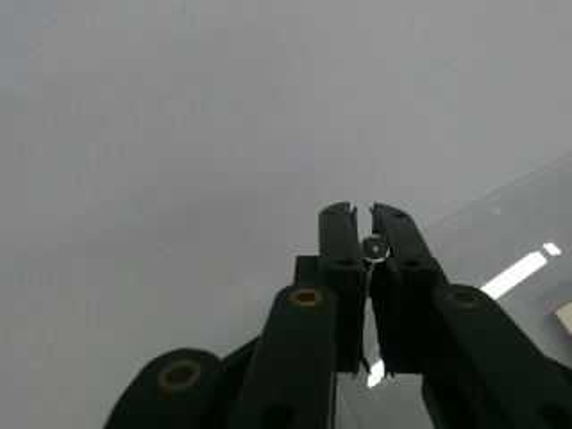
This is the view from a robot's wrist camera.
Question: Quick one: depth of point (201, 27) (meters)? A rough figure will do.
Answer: 0.18 meters

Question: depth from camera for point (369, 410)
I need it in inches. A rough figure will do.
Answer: 4 inches

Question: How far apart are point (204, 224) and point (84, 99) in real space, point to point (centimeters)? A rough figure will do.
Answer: 7 centimeters

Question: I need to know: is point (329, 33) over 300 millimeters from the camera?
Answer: no

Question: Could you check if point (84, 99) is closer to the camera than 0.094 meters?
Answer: no

